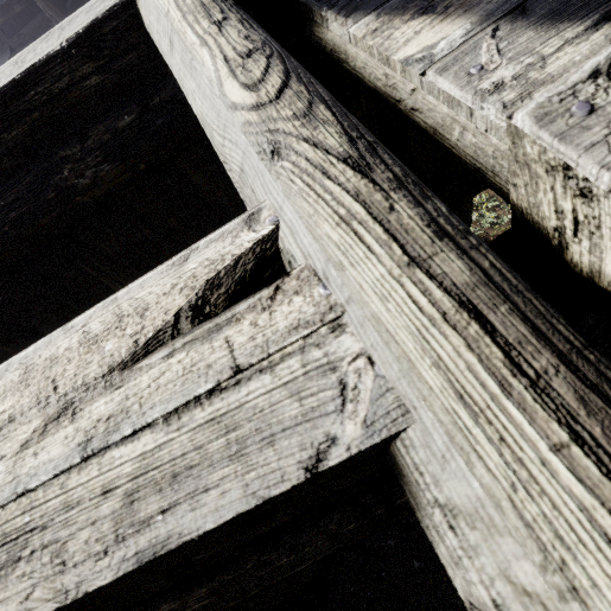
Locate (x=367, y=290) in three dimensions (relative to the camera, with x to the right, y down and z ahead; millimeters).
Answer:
(106, -25, 652)

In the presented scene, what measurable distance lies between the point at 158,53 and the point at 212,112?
56.9 inches

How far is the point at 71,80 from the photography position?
2.15 m

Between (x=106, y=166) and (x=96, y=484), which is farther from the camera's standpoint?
(x=106, y=166)

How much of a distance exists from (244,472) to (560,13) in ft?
4.18

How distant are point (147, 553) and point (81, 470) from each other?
0.79 feet

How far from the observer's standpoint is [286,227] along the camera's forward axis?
0.84 metres

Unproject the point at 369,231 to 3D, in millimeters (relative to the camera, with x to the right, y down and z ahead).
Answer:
(117, -133, 695)

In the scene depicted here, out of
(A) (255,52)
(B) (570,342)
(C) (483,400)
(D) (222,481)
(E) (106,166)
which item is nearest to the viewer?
(C) (483,400)

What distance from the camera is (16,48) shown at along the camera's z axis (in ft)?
37.4

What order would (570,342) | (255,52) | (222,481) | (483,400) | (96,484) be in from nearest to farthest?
(483,400) < (570,342) < (222,481) < (96,484) < (255,52)

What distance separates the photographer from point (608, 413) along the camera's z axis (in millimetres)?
463

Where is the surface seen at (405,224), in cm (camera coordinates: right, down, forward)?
(18, -14, 68)

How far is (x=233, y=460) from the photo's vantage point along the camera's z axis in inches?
24.8

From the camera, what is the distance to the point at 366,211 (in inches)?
28.4

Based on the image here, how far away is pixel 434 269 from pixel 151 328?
2.07 feet

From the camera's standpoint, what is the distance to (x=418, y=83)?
3.54 ft

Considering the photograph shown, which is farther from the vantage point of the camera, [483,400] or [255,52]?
[255,52]

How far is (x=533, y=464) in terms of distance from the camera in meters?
0.44

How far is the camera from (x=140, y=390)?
773 mm

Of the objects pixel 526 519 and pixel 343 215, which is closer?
pixel 526 519

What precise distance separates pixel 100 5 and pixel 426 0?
6.02 ft

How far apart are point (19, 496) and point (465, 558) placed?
84 cm
